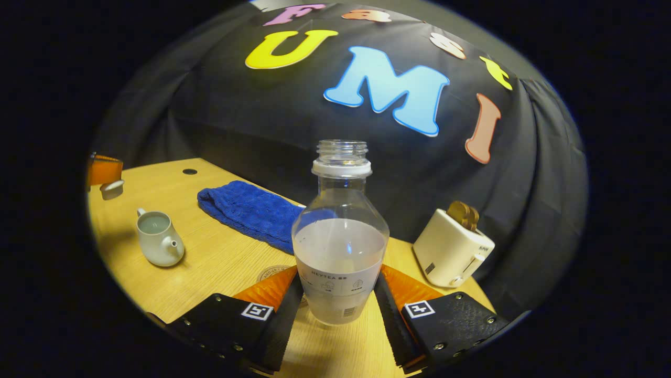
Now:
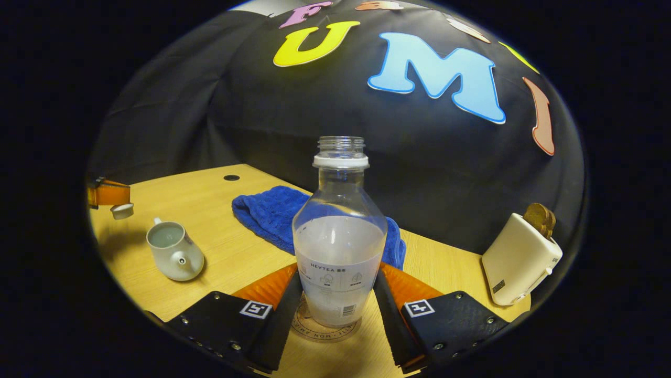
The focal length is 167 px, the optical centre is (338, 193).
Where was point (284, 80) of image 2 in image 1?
[251, 81]
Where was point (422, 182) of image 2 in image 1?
hidden
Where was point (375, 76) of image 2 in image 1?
[331, 89]
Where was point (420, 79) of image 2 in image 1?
[370, 94]
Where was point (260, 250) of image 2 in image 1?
[227, 235]
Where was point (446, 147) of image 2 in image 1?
[380, 153]
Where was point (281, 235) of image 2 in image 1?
[243, 222]
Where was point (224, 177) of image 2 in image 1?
[183, 171]
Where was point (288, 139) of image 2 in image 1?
[245, 138]
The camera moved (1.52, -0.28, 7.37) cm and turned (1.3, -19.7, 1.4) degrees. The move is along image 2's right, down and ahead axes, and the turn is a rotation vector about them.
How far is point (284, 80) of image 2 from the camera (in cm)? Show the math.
Match in image 1: (251, 81)
Lens distortion: too large to triangulate
Depth by eye ≈ 41.4 cm
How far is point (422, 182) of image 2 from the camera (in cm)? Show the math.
Match in image 1: hidden, so can't triangulate
Depth by eye ≈ 34.8 cm
